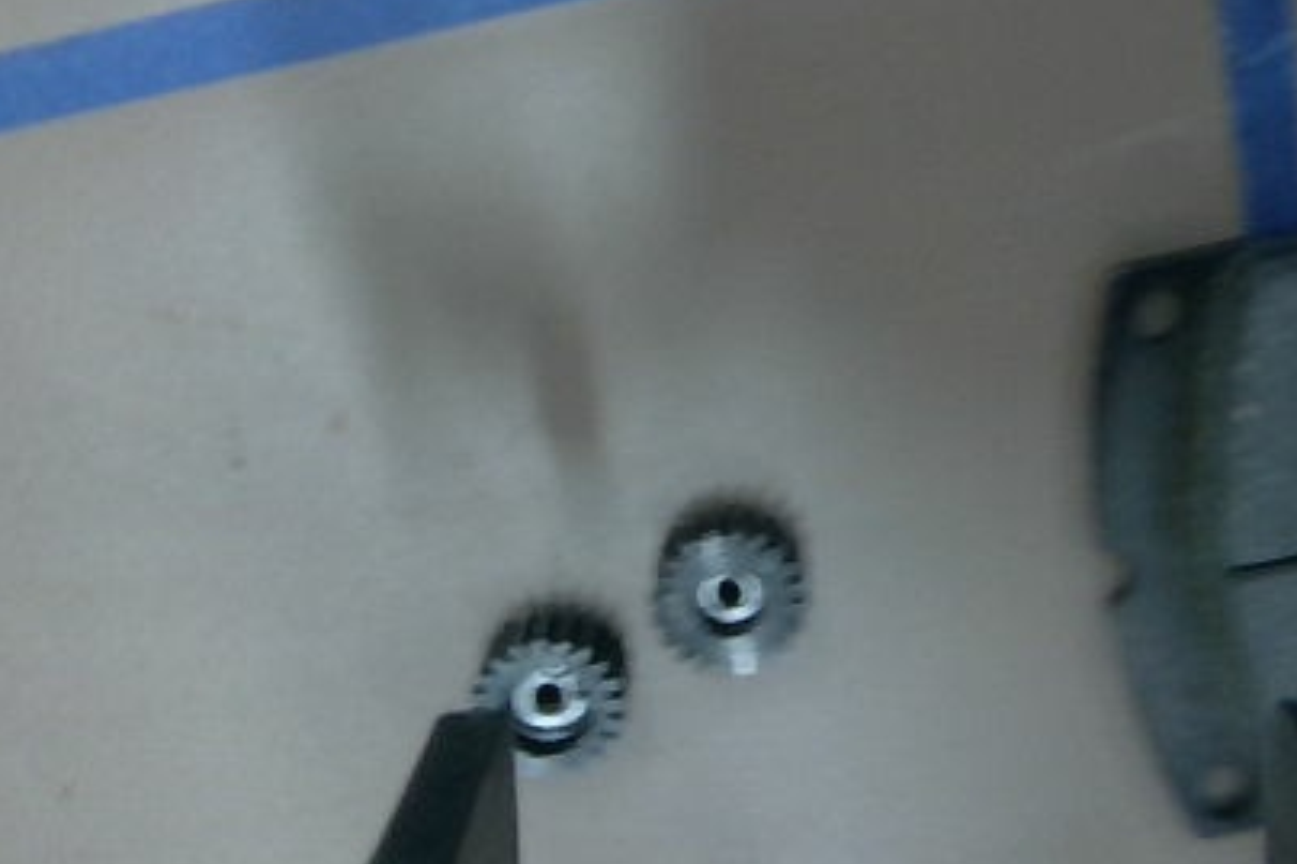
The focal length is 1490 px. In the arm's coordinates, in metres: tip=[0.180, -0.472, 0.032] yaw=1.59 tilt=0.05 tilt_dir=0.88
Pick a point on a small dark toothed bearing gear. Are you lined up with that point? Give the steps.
Small dark toothed bearing gear: at (730, 592)
Spot straight below the gripper: (847, 587)
Offset right in the image ≈ -0.016 m
Offset up in the image ≈ 0.001 m
Image right, in the arm's axes = (cos(yaw), sin(yaw)) = (cos(1.59), sin(1.59)) = (-0.019, 1.000)
Image up, in the arm's axes = (-sin(yaw), cos(yaw)) = (-1.000, -0.019)
Move = offset right × image right + offset up × image up = -0.016 × (-0.019, 1.000) + 0.001 × (-1.000, -0.019) = (-0.001, -0.016) m
New position = tip + move = (0.180, -0.472) + (-0.001, -0.016) = (0.179, -0.488) m
Distance to move = √((-0.001)² + (-0.016)²) = 0.016 m
Lined up (within 0.02 m)? 0.016 < 0.02, so yes
